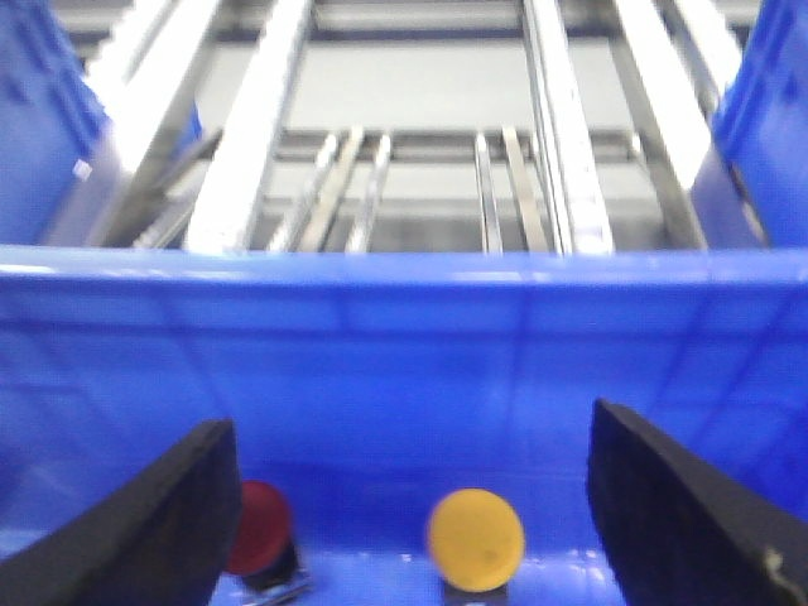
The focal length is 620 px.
Question: Starting from the centre of the picture, which direction leads toward the red button at (265, 524), right or left?
Answer: left

Question: From the camera's view, to which side is the red button at (265, 524) displaced from the gripper, right or left?
Answer: left

Question: Once the photo is flipped left to right, which side of the frame holds the blue crate at (761, 116), left or right?
Answer: left

